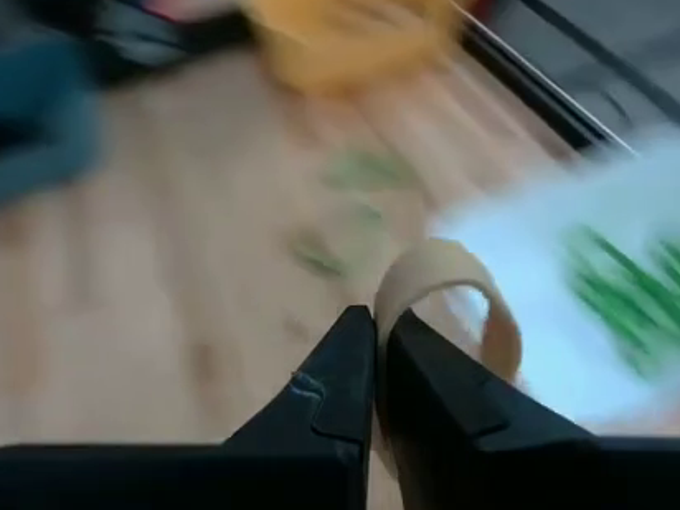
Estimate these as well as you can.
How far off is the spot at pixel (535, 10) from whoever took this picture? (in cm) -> 207.6cm
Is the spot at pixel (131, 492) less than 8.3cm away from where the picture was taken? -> yes
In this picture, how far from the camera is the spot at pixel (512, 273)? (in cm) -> 37.6cm
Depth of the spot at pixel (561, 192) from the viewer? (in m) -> 0.347m
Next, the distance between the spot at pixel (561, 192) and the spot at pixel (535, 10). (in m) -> 2.054m
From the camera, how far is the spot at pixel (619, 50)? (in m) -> 1.871m
